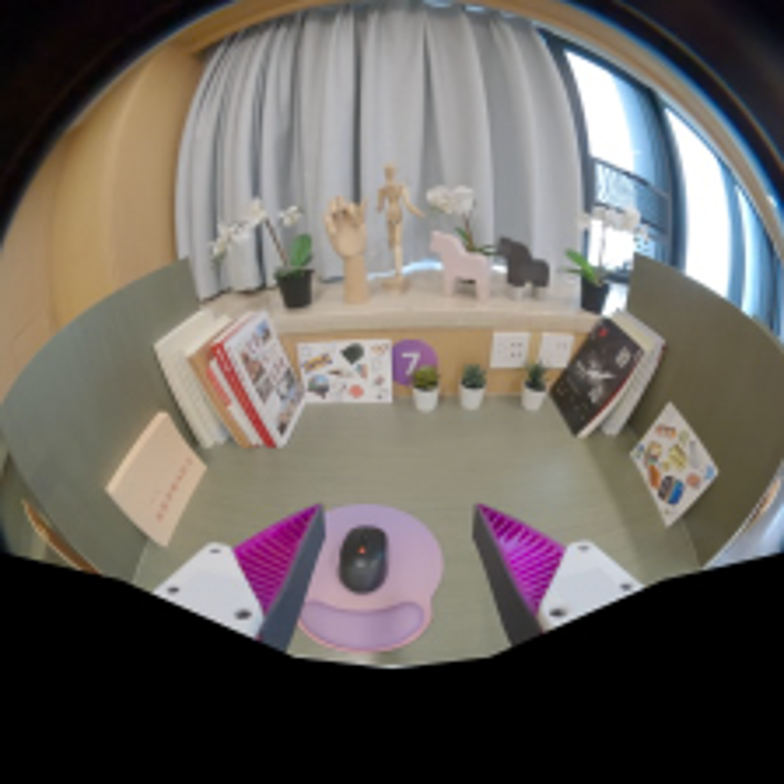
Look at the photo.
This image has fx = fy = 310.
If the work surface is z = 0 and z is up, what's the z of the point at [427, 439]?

0.000 m

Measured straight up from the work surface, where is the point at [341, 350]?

0.128 m

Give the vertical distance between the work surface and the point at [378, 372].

0.077 m

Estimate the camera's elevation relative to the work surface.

0.423 m

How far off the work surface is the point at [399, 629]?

0.017 m

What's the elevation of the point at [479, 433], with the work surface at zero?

0.000 m

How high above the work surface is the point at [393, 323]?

0.186 m

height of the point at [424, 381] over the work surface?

0.067 m

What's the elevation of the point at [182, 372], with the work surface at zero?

0.194 m

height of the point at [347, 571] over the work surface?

0.044 m

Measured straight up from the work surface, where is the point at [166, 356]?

0.236 m

